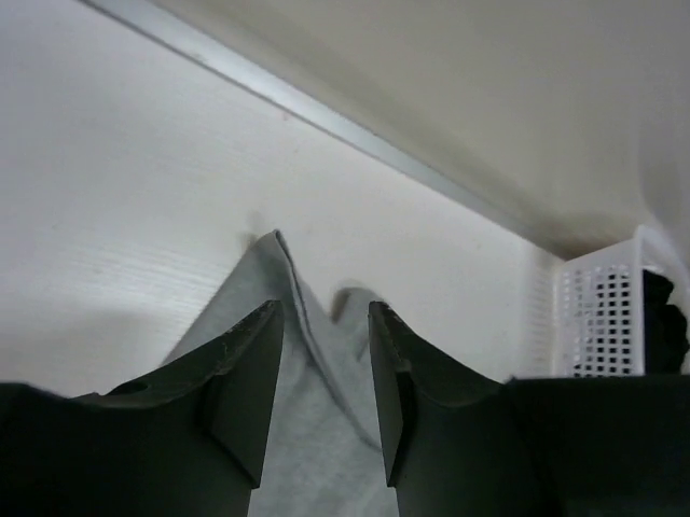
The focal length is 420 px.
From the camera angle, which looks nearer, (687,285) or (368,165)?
(368,165)

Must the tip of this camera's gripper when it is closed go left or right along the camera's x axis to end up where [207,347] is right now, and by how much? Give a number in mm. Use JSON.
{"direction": "left", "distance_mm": 26}

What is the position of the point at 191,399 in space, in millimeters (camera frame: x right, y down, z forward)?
(-23, 21, 66)

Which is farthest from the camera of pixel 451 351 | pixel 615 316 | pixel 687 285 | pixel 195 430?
pixel 687 285

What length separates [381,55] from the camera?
0.876 feet

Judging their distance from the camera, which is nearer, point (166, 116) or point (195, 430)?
point (195, 430)

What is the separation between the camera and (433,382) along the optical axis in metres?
0.076

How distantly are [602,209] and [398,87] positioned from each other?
28.8 cm

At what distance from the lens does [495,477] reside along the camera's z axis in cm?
4.0

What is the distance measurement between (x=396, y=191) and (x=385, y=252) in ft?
0.188

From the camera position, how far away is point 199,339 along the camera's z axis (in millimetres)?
248

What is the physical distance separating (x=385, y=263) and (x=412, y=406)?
0.951 ft

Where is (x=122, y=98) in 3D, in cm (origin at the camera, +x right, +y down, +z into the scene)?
(-11.9, -9.2, 23.1)

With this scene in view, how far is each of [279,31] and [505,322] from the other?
36.8 cm

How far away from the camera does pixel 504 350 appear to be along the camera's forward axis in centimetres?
45.9

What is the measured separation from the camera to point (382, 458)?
33.2cm

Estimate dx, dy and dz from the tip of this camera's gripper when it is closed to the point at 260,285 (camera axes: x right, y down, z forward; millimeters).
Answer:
(-45, -3, 126)

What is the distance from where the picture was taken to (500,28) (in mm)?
229

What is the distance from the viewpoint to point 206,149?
261mm

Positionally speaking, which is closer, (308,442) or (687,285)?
(308,442)

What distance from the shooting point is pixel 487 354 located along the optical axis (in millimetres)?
439

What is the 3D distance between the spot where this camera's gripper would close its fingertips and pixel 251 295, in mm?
132

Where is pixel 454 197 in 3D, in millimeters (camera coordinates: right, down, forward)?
(118, -67, 423)

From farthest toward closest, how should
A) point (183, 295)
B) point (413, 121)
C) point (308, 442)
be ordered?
1. point (413, 121)
2. point (308, 442)
3. point (183, 295)

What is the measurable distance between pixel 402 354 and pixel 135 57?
238 mm

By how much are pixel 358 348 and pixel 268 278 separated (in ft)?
0.308

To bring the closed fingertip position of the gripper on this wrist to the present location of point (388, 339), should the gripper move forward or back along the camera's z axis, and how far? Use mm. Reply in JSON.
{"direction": "back", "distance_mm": 47}
